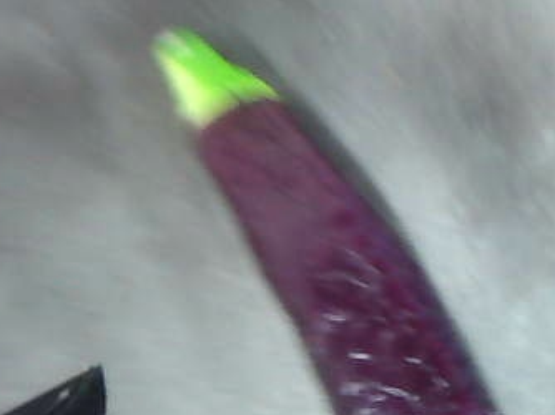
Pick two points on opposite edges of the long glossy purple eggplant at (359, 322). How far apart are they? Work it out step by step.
Real span ≈ 3.5 cm
Edges: (308, 348), (431, 287)
Span in the image = sqrt((431 - 308)^2 + (348 - 287)^2) = 137 px
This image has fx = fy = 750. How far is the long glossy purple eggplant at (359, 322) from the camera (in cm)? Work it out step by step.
Depth = focal length * real span / span in the image = 750 * 3.5 / 137 = 19.2 cm
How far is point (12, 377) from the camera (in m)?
0.20
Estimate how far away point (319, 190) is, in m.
0.19
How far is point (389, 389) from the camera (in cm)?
18.0
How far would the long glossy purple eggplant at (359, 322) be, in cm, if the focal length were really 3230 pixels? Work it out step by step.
Depth = focal length * real span / span in the image = 3230 * 3.5 / 137 = 82.5 cm
